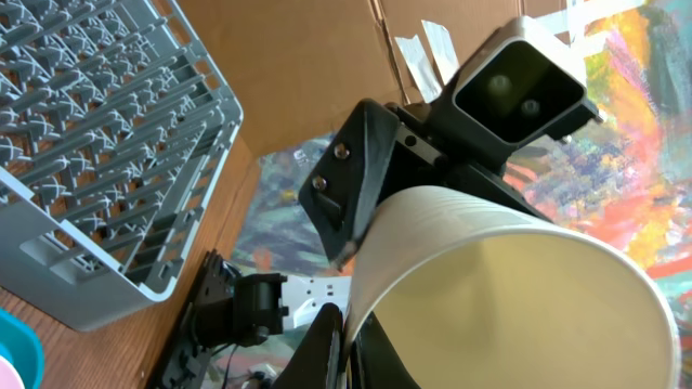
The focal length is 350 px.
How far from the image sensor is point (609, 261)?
93 mm

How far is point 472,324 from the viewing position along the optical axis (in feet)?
0.45

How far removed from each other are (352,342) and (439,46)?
86.9 cm

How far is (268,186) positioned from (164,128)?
0.46 metres

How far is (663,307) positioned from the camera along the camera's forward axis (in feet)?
0.28

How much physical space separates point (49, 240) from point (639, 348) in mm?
406

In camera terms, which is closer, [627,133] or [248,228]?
[627,133]

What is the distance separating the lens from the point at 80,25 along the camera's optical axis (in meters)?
0.50

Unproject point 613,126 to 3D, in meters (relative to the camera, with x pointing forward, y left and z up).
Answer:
(0.887, -0.682, 0.174)

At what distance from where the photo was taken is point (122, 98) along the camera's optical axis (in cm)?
51.3

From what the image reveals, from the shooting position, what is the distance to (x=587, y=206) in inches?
38.03

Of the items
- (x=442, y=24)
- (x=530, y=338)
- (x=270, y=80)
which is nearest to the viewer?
(x=530, y=338)

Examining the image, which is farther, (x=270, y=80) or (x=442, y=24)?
(x=270, y=80)

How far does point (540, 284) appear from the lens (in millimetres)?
121

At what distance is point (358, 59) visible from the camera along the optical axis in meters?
0.84

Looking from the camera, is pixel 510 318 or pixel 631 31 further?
pixel 631 31

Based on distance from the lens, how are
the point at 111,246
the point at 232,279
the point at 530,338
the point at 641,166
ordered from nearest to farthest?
the point at 530,338
the point at 111,246
the point at 232,279
the point at 641,166

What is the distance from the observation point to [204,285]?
0.56 metres

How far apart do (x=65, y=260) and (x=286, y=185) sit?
28.29 inches

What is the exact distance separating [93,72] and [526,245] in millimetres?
585

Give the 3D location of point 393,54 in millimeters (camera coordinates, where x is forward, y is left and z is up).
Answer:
(833, -113, 331)

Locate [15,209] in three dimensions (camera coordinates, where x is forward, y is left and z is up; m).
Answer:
(0.287, 0.272, -0.013)

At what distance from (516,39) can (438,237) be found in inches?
4.32
